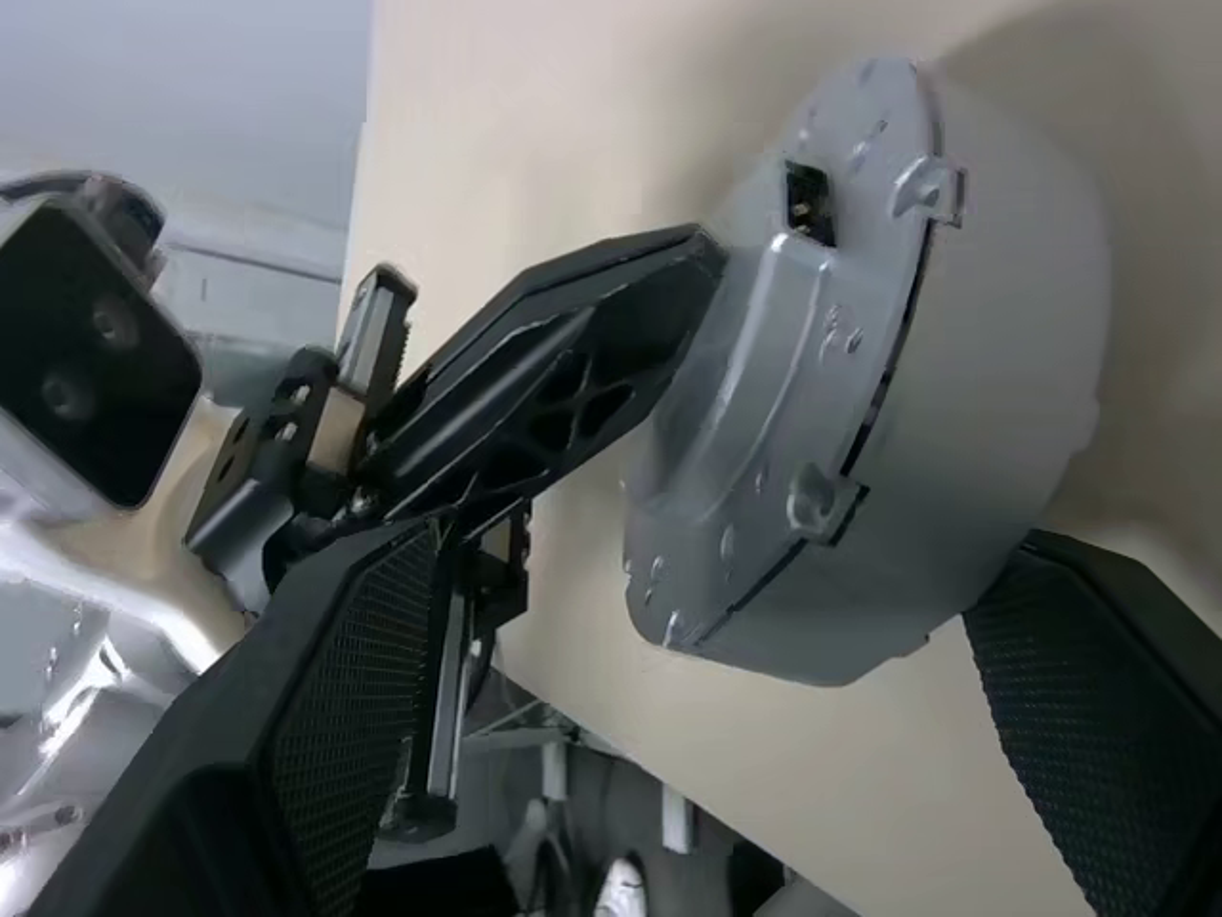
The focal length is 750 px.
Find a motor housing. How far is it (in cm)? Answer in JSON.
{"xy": [991, 383], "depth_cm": 7.5}
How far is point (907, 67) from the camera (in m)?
0.084
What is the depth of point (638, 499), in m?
0.117
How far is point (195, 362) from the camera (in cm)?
13.6
